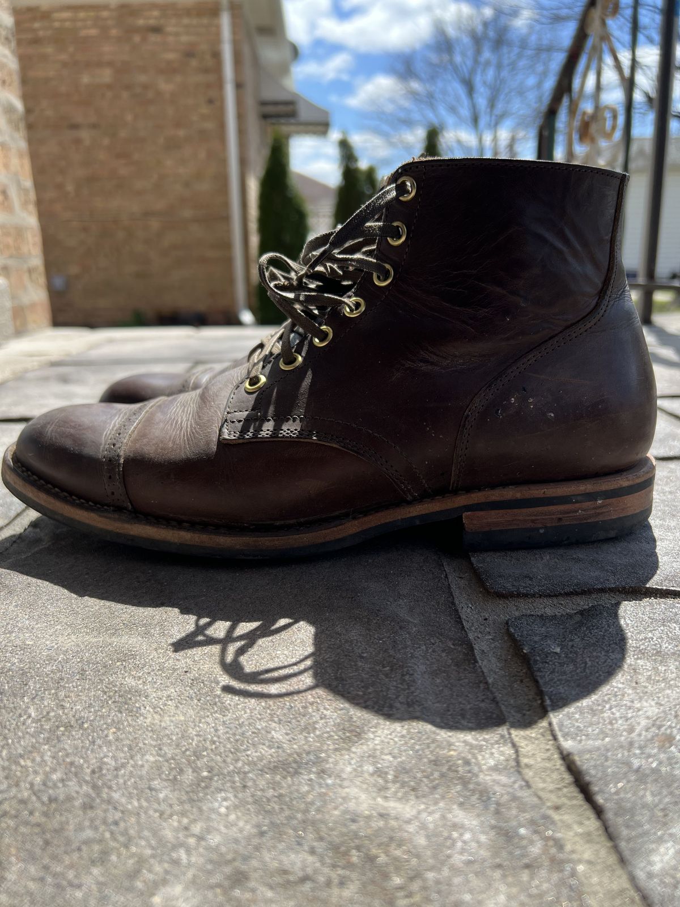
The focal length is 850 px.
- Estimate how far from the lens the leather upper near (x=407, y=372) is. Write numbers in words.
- Thirty-eight centimetres.
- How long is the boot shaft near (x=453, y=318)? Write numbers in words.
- Twenty-one centimetres.
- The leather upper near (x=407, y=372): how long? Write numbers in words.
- Twenty-seven centimetres.
